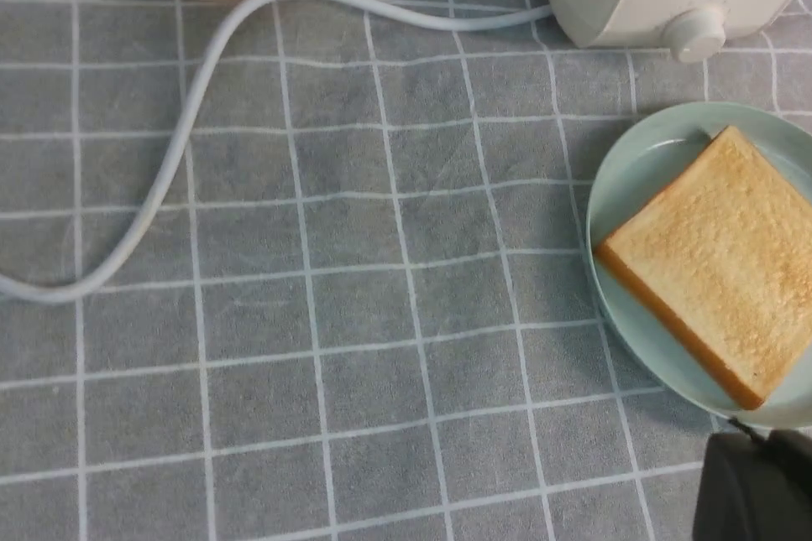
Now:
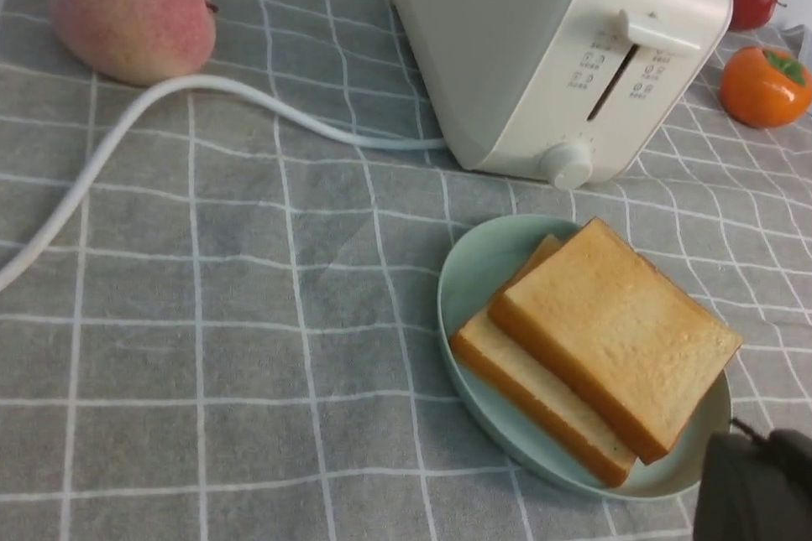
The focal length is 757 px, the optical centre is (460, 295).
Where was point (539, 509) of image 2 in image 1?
[644, 435]
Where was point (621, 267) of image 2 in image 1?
[752, 166]
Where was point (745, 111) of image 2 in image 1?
out of view
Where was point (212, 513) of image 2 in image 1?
[335, 460]
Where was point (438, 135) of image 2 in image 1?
[545, 1]
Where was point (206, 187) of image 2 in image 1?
[302, 114]
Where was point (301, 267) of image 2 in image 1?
[401, 195]
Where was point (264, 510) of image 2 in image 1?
[379, 453]
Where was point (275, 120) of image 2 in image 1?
[365, 16]
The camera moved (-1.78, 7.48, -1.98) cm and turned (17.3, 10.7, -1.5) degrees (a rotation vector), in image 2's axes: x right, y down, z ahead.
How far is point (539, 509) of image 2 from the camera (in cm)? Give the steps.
Same point in image 1: (644, 435)
Lens distortion: small
With the camera's turn undone = (644, 435) rotated by (-17.3, -10.7, 1.5) degrees = (503, 690)
Parallax in y = 690 - 509 = 181 px
Pixels from centre = 690 - 295 = 395 px
Depth = (focal length * move down - pixels from centre * move ahead) / parallax = (757 * 7.48 - 395 * (-1.98)) / 181 = (5662.36 - (-782.1)) / 181 = 6444.46 / 181 = 35.6 cm
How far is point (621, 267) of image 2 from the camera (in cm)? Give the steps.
Same point in image 1: (752, 166)
Lens distortion: small
With the camera's turn undone = (752, 166) rotated by (-17.3, -10.7, 1.5) degrees = (597, 403)
Parallax in y = 403 - 267 = 136 px
Pixels from centre = 403 - 295 = 108 px
Depth = (focal length * move down - pixels from centre * move ahead) / parallax = (757 * 7.48 - 108 * (-1.98)) / 136 = (5662.36 - (-213.84)) / 136 = 5876.2 / 136 = 43.2 cm
